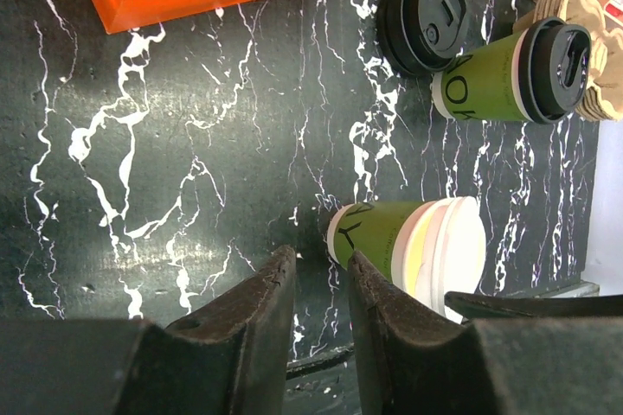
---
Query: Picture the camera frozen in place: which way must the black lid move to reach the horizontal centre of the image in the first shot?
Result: left
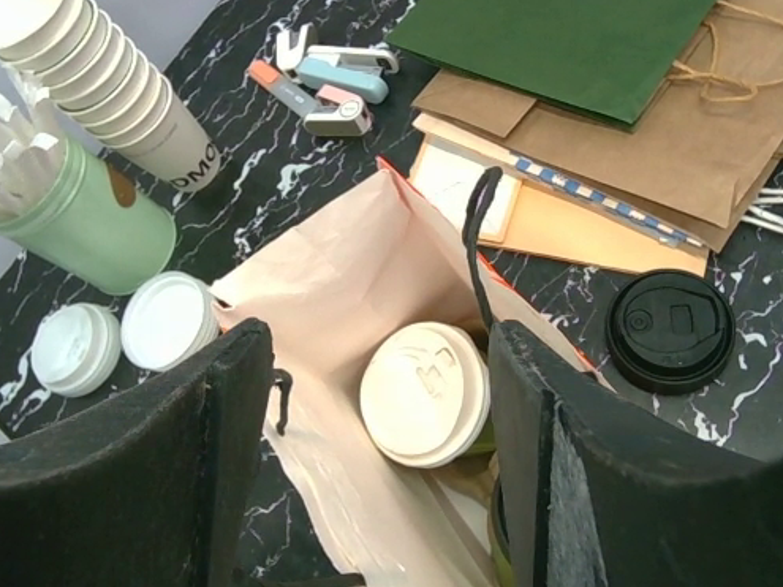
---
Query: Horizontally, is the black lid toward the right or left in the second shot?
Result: right
